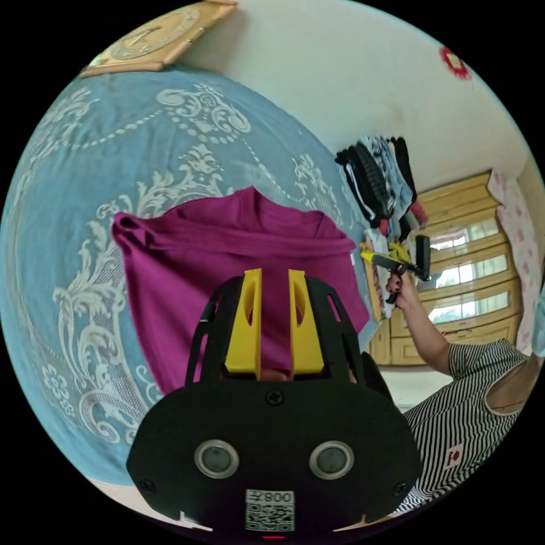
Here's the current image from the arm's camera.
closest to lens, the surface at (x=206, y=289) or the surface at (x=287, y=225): The surface at (x=206, y=289).
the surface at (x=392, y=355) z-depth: 1975 millimeters.
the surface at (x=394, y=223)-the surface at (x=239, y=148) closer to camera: The surface at (x=239, y=148).
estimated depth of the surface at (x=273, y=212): 396 millimeters.
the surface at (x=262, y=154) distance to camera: 442 millimeters.
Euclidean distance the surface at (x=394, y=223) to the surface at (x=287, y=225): 1783 millimeters.
